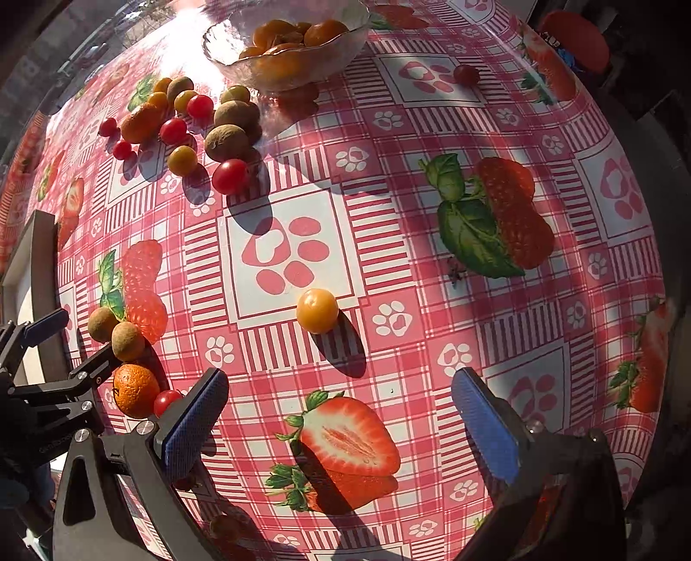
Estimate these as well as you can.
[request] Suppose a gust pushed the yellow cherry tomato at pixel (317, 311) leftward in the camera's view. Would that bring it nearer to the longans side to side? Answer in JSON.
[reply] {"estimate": "yes"}
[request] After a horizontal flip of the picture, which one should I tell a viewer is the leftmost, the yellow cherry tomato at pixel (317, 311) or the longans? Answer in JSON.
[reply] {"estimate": "the yellow cherry tomato"}
